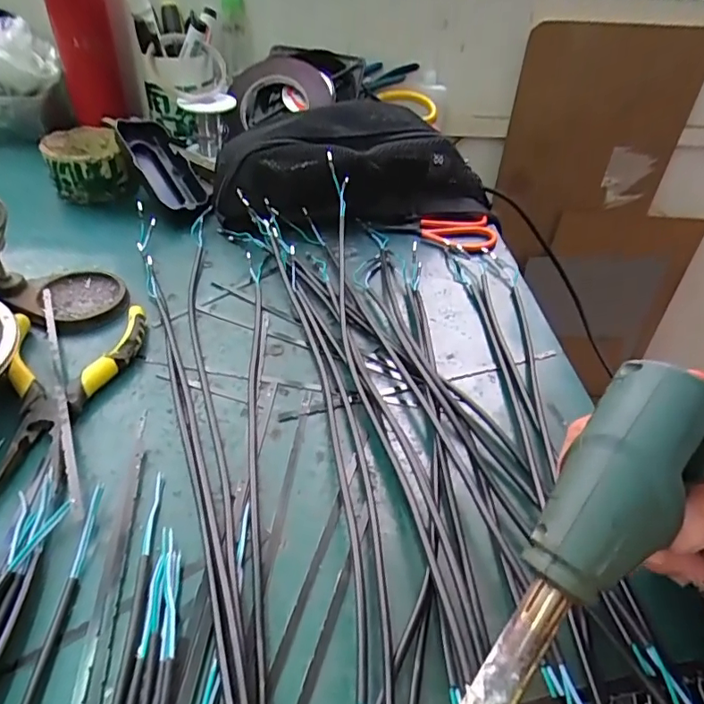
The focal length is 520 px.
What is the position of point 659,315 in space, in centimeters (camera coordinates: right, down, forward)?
(52.7, -6.2, 89.6)

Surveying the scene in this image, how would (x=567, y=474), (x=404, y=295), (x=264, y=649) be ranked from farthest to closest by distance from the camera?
(x=404, y=295) → (x=264, y=649) → (x=567, y=474)

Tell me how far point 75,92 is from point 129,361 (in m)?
0.425

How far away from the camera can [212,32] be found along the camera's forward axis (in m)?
0.580

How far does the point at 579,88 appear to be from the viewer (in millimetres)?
609

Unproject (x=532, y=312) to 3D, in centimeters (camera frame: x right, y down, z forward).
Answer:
(15.1, -3.3, 43.8)

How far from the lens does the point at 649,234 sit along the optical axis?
2.489ft

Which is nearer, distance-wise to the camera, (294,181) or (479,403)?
(479,403)

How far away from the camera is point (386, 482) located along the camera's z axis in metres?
0.305

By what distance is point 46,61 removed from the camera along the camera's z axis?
0.586 meters

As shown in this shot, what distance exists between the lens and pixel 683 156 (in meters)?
0.662

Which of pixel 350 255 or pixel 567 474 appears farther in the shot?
pixel 350 255

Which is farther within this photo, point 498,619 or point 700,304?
point 700,304

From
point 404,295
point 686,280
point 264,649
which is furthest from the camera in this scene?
point 686,280

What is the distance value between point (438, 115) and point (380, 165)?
0.455 feet

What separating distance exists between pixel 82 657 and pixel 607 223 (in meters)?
0.774

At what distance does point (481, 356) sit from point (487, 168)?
422 mm

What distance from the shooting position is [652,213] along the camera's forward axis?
0.736 metres

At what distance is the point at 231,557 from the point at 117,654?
6.1 centimetres

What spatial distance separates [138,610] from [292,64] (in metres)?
0.523

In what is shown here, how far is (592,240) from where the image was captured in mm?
764

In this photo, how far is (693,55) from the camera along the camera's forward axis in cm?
66.1

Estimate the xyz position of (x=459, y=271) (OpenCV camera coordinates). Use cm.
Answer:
(9.6, -7.2, 46.8)
